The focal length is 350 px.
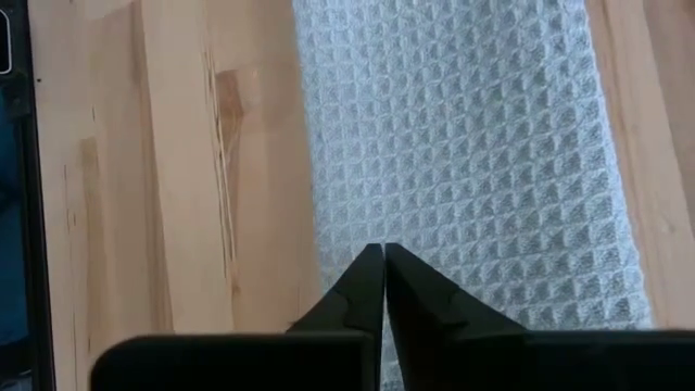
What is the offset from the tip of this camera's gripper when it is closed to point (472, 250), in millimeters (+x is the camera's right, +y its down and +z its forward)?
(33, 1, 21)

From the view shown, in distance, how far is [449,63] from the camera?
0.454 feet

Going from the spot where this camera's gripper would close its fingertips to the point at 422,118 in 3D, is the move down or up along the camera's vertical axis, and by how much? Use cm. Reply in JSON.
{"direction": "up", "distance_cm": 5.0}

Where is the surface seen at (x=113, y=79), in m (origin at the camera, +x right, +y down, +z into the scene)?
(-0.144, -0.070, 0.207)

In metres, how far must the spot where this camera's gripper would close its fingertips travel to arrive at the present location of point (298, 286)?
0.065

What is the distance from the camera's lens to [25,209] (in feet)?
0.732

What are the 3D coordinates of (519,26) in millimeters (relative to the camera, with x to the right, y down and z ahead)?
(58, -61, 124)

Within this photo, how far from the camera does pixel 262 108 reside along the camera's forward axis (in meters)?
0.168

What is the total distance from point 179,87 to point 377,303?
0.174 metres

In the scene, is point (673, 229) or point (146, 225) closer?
point (673, 229)

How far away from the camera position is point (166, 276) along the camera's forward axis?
0.604 feet

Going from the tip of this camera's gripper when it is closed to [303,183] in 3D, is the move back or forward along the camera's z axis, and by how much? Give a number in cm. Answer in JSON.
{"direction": "forward", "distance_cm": 5.0}

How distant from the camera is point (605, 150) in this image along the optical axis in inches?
4.54

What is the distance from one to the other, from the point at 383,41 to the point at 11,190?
0.254 metres

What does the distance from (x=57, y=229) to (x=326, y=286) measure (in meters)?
0.186

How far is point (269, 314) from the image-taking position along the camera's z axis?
0.162 m

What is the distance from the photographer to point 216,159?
0.176 metres

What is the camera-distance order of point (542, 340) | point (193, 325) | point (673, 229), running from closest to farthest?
point (542, 340) → point (673, 229) → point (193, 325)

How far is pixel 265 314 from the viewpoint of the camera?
163 mm

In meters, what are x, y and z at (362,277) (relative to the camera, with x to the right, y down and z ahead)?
(0.002, 0.018, 0.079)

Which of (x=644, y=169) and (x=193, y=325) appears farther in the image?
(x=193, y=325)

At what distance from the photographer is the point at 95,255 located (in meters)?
0.204

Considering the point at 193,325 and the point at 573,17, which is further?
the point at 193,325

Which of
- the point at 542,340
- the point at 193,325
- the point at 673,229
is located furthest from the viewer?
the point at 193,325

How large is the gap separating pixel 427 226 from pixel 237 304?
0.099 metres

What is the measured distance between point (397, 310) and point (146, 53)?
20.4 centimetres

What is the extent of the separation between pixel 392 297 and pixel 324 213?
7.0cm
